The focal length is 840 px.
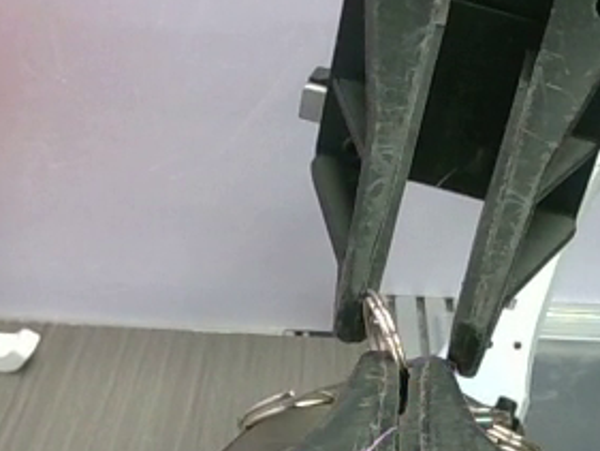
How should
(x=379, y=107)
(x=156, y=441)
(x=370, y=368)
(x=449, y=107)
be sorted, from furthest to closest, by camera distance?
(x=156, y=441), (x=449, y=107), (x=379, y=107), (x=370, y=368)

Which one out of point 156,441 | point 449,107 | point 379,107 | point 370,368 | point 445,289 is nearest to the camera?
point 370,368

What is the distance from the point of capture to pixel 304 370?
0.751 m

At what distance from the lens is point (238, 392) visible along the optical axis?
0.724 meters

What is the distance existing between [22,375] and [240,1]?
0.364m

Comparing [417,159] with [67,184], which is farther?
[67,184]

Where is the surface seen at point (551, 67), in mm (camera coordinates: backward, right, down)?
(-165, 51, -32)

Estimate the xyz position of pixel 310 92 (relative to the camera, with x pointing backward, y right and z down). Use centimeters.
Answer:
(-22.8, 0.3, -3.5)

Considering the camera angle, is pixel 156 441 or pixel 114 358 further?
pixel 114 358

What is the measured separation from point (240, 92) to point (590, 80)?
1.937ft

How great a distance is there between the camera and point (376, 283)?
0.157 m

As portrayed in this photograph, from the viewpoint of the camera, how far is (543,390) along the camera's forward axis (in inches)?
28.69

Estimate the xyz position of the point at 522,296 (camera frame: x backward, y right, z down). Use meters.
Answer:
(-0.504, 0.137, 0.043)

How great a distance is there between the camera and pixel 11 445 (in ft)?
2.192

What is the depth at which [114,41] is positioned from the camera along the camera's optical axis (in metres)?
0.723

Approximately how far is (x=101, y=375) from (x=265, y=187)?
0.220 m

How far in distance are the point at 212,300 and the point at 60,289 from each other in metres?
0.146

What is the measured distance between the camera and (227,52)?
721mm

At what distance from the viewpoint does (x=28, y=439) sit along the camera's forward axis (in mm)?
675

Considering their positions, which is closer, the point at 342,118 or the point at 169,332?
the point at 342,118

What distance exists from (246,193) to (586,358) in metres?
0.357

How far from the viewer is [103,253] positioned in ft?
2.711

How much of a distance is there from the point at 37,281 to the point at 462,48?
71.3 cm
